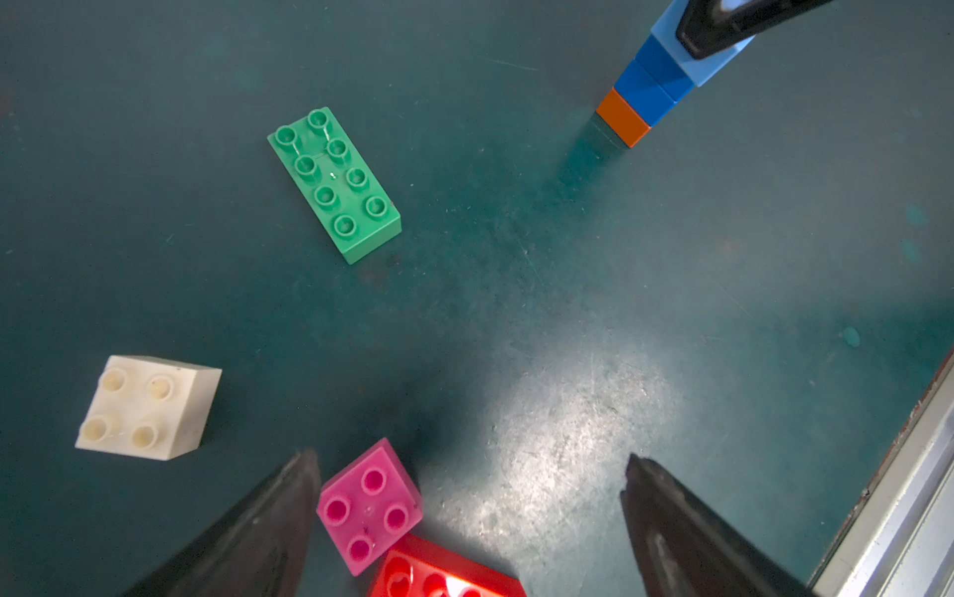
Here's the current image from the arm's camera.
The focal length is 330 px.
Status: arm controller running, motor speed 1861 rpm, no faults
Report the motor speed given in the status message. 1861 rpm
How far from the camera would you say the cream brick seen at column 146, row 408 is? 12.3 cm.
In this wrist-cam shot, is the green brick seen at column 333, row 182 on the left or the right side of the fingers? Left.
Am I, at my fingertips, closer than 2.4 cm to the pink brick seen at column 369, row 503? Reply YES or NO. NO.
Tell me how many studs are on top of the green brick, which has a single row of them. It has two rows, with eight studs in all.
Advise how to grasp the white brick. Grip it by two opposite flat sides.
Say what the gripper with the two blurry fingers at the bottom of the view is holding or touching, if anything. It doesn't appear to be holding anything, as its fingers are spread apart with no object gripped between them.
